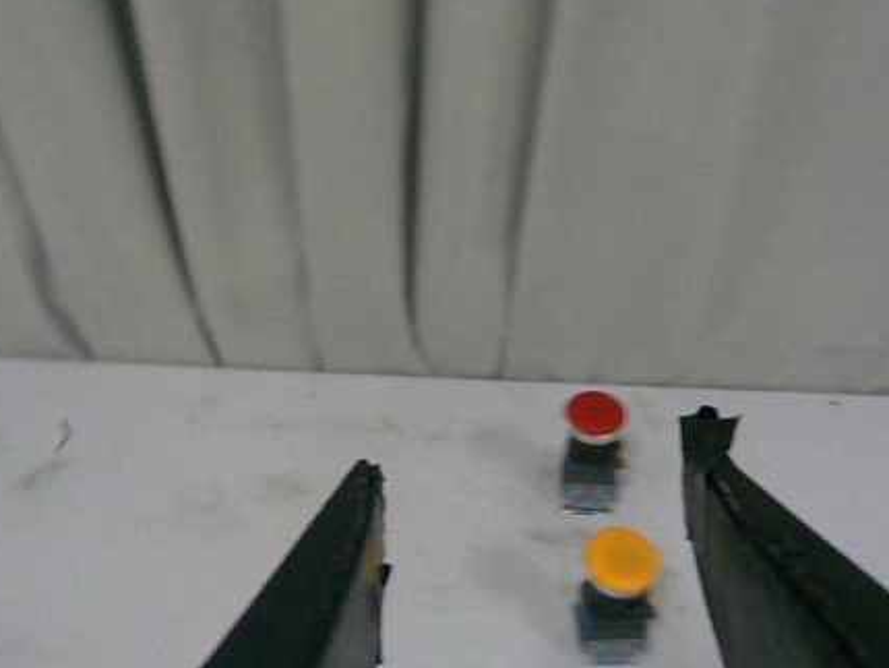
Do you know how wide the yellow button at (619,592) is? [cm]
4 centimetres wide.
